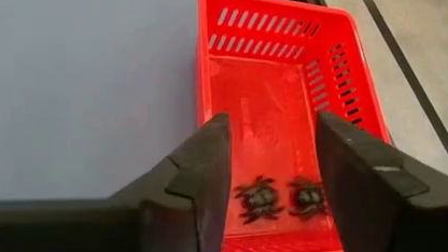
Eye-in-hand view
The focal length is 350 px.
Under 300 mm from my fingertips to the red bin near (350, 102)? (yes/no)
yes

